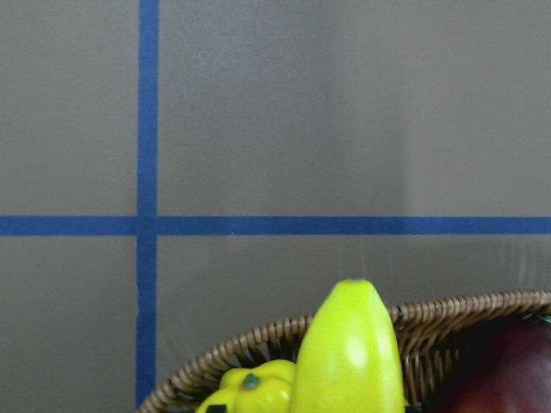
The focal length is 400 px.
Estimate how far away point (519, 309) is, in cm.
19.0
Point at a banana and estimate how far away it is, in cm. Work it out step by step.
Pixel: (349, 367)
Opposite edges: (300, 346), (397, 346)
Size in pixels = 397 - 300 = 97 px
Physical size ≈ 3.3 cm
Distance from the camera = focal length * physical size / size in pixels = 400 * 3.3 / 97 = 13.6 cm
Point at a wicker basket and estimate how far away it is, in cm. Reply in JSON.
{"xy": [429, 327], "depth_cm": 19.4}
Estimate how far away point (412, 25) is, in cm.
22.4
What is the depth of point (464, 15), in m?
0.228
